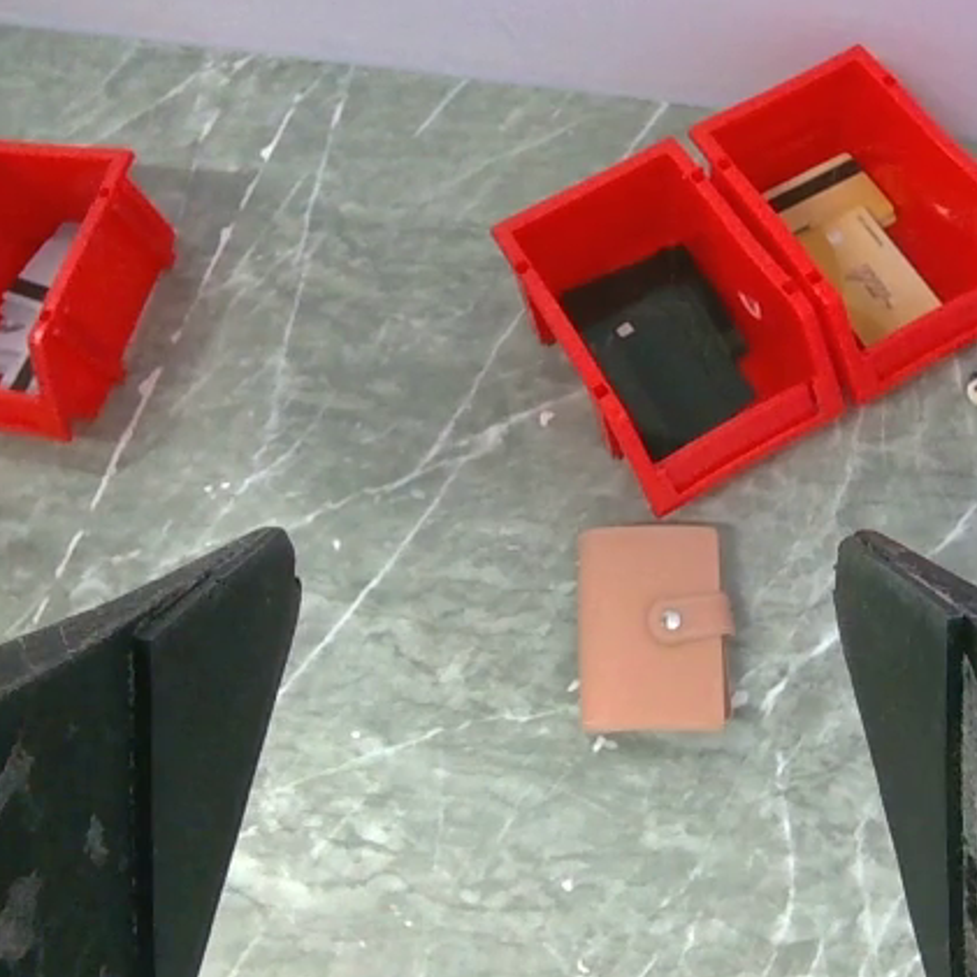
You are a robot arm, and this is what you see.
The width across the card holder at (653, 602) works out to 7.8 cm.
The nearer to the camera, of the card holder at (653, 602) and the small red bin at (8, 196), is the card holder.
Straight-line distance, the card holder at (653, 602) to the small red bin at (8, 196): 50.5 cm.
